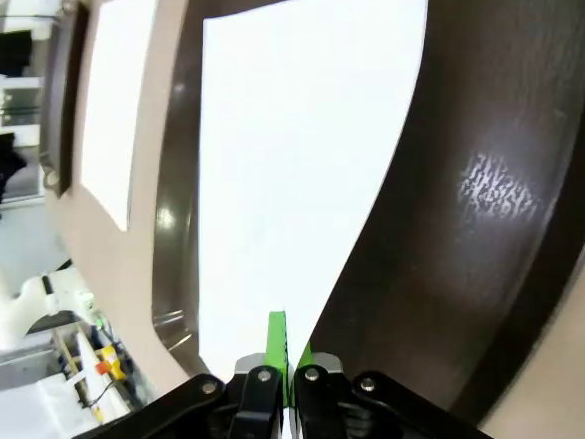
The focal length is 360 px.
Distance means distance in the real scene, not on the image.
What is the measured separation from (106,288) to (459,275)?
0.54 m

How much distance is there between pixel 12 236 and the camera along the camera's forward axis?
11.251ft

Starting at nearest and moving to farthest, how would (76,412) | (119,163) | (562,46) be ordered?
(562,46), (119,163), (76,412)

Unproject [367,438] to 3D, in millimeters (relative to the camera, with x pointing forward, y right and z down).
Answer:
(93, 23, 65)

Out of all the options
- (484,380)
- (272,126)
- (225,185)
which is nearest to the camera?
(484,380)

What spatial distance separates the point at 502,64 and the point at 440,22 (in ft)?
0.12

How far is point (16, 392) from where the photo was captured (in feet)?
3.24

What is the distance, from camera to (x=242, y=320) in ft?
0.87

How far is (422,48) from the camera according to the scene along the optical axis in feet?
0.49

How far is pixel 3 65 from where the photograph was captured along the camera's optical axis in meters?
2.43

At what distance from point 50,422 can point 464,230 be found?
1.32 meters

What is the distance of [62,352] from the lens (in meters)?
2.72

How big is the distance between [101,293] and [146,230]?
0.887ft

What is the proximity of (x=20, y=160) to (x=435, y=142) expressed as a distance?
4.32 meters

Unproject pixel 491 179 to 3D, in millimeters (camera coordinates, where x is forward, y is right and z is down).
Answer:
(139, 85, -17)

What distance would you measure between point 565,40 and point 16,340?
1108 mm

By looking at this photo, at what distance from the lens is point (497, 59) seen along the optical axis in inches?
5.03

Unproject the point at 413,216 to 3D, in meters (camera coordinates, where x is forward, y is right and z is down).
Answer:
(0.168, 0.058, -0.002)

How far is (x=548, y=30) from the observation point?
0.11m

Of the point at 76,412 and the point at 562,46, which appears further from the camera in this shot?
the point at 76,412

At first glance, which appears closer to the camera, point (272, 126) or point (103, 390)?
point (272, 126)

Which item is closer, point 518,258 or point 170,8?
point 518,258

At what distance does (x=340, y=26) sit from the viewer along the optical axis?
0.566ft
